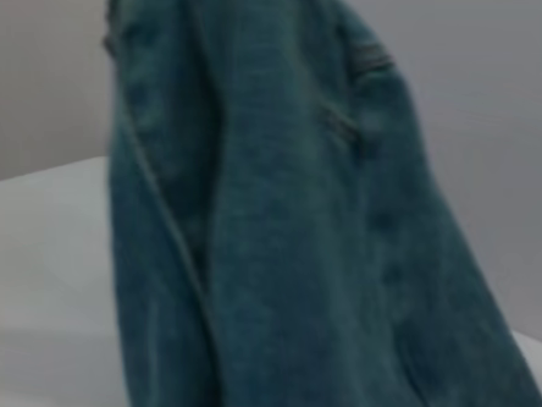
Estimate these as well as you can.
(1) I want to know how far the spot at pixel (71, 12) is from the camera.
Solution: Approximately 0.782 m
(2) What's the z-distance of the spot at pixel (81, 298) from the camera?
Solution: Approximately 0.508 m
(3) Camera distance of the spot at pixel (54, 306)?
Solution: Approximately 0.502 m
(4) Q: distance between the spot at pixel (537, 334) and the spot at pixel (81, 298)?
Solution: Approximately 0.296 m
